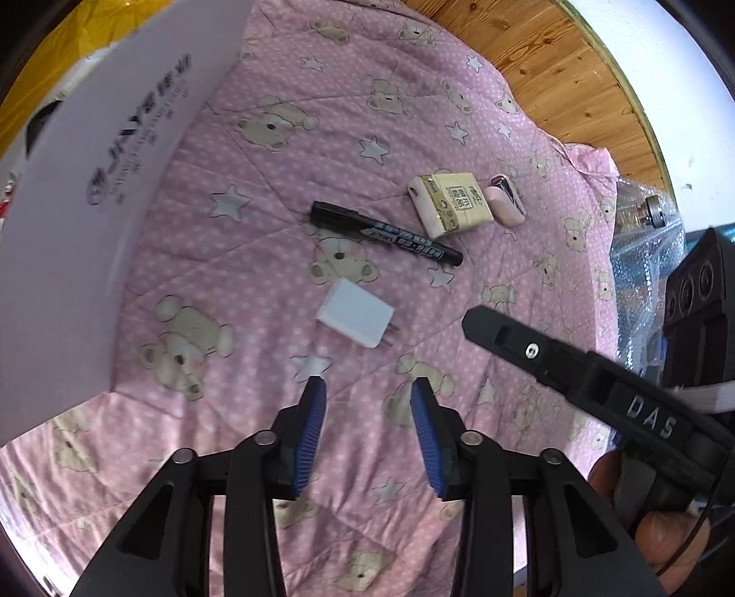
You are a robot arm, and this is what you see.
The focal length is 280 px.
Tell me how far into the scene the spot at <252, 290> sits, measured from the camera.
171 millimeters
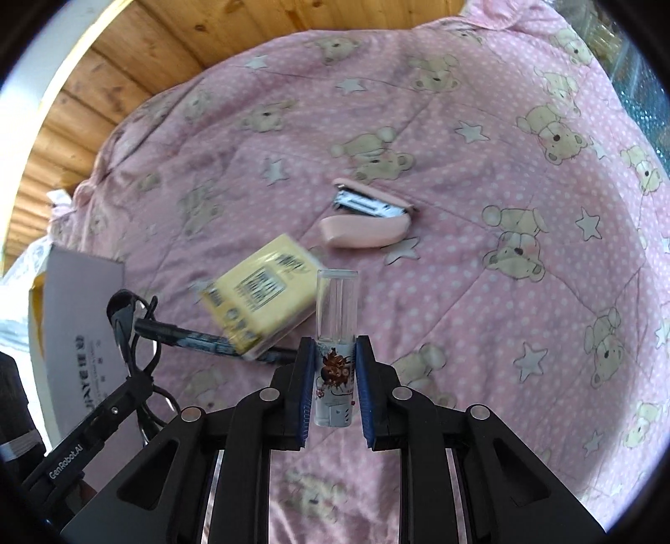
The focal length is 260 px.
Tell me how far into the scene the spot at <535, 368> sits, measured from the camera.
129 millimeters
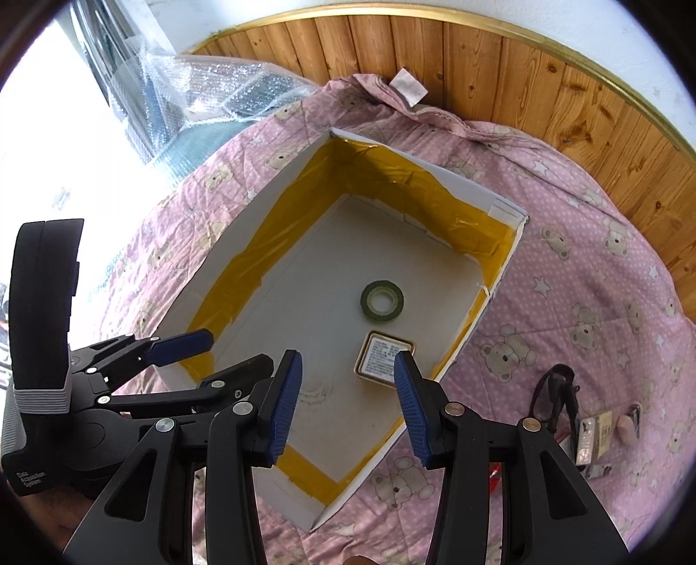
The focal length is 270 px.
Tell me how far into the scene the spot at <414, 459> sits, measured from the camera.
234 millimeters
